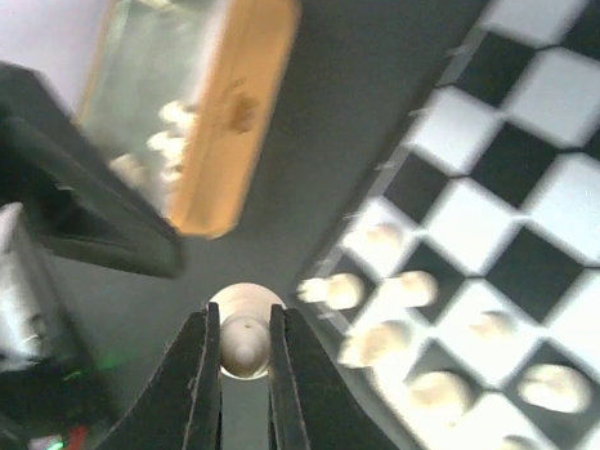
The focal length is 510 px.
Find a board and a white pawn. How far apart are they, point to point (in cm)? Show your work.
Board: at (507, 195), depth: about 20.9 cm
White pawn: at (559, 388), depth: about 17.7 cm
Difference across the image: about 6.7 cm
Depth difference = 20.9 - 17.7 = 3.2 cm
Distance = sqrt(difference across the image^2 + depth difference^2) = sqrt(6.7^2 + 3.2^2) = 7.4 cm
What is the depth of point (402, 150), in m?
0.251
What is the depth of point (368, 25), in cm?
30.0
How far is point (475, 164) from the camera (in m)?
0.222
